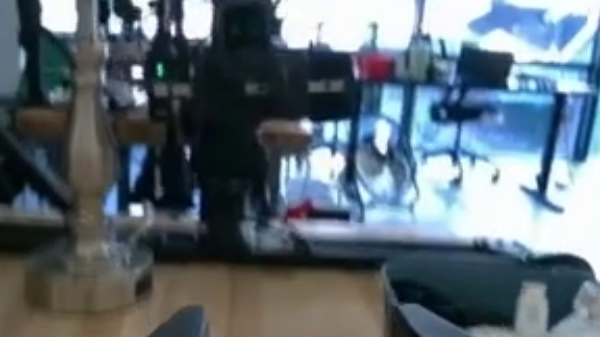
Query: how much behind the surface at 76,267 is the surface at 203,248
A. 5.7 inches B. 23.4 inches C. 47.1 inches D. 11.6 inches
Result: A.
Query: Which of the surface at 511,9 and the surface at 313,231 is the camera farther from?
A. the surface at 511,9 B. the surface at 313,231
Result: A.
Query: How far apart, point to point, are the surface at 76,267 and the surface at 432,61?
A. 163.7 inches B. 298.2 inches
Result: A.
Query: Compute the norm of the vector from the surface at 511,9 to the surface at 388,127.
A. 43.4 inches B. 73.5 inches
Result: A.
